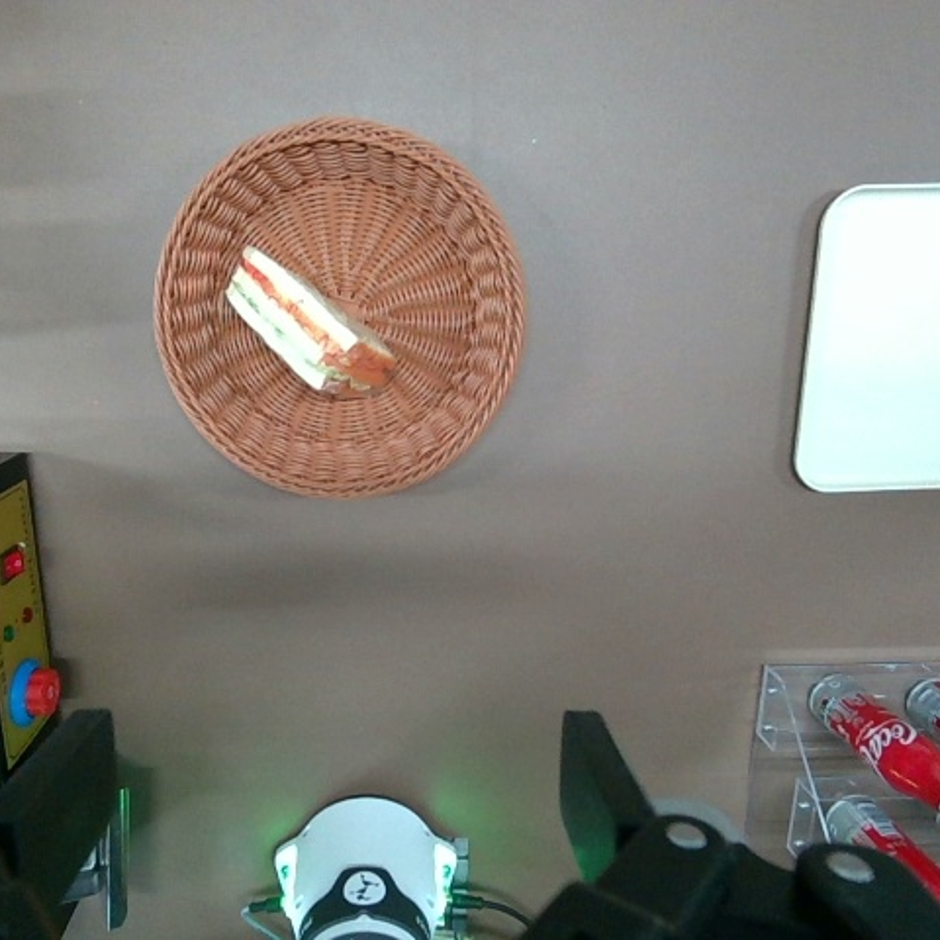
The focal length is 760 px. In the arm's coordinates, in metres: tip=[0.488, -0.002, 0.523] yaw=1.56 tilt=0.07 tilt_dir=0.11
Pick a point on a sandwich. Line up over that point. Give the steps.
Sandwich: pixel (308, 318)
Where the gripper would land: (378, 404)
Error right in the image: about -0.049 m
Error up in the image: about 0.076 m
Image right, in the arm's axes = (cos(yaw), sin(yaw)) = (cos(1.56), sin(1.56)) = (0.011, 1.000)
Image up, in the arm's axes = (-sin(yaw), cos(yaw)) = (-1.000, 0.011)
Move = error right * image right + error up * image up = -0.049 * (0.011, 1.000) + 0.076 * (-1.000, 0.011) = (-0.077, -0.048) m
New position = tip + move = (0.488, -0.002) + (-0.077, -0.048) = (0.411, -0.050) m
Distance to move = sqrt((-0.077)^2 + (-0.048)^2) = 0.091 m
Lined up to begin with (within 0.02 m)? 0.091 >= 0.02, so no
